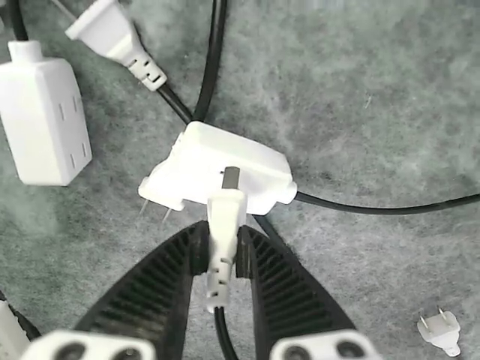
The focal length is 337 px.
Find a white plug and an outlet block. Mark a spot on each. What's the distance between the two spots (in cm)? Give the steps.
White plug: at (225, 206), depth ≈ 12.8 cm
Outlet block: at (41, 120), depth ≈ 13.2 cm
Gap across the image ≈ 7.9 cm
Depth gap = 13.2 - 12.8 = 0.4 cm
Distance = √(gap across the image² + depth gap²) = √(7.9² + 0.4²) = 7.9 cm
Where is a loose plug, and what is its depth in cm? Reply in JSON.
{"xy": [108, 30], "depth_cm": 13.1}
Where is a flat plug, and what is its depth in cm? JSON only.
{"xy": [231, 180], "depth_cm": 13.5}
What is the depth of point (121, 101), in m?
0.155
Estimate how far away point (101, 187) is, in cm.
17.9
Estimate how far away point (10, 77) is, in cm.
12.6
